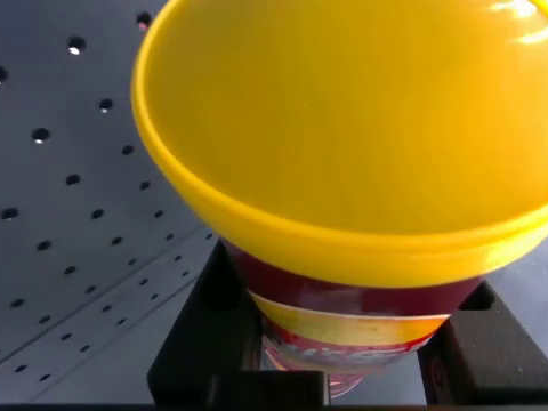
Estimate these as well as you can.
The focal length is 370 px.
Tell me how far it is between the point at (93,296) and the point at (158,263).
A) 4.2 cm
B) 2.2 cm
A
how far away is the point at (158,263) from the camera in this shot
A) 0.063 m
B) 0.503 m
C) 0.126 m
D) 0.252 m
D
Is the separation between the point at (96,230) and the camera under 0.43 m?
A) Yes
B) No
A
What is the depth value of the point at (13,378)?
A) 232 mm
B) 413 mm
A
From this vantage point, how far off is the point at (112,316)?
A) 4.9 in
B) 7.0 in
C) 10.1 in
C
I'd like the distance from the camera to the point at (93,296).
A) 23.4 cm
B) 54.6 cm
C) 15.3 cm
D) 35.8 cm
A
